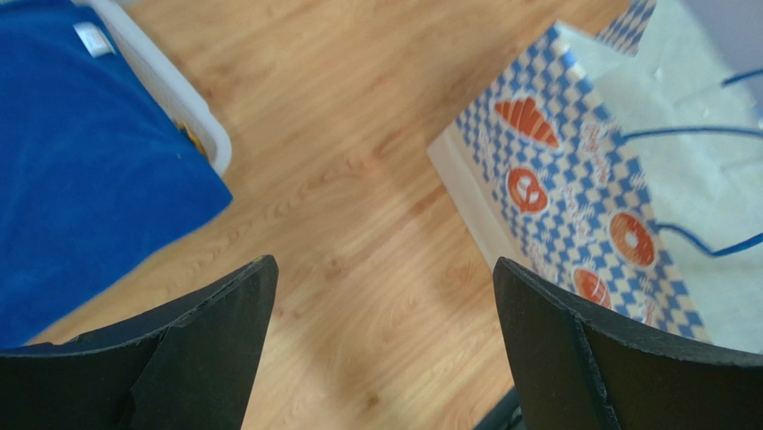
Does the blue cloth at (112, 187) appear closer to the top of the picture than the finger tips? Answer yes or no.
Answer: Yes
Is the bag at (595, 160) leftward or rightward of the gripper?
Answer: right
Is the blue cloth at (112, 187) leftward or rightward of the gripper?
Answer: left
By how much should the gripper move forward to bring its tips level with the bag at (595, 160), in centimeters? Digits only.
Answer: 15.7
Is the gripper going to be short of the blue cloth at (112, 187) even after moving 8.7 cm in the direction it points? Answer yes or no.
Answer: Yes
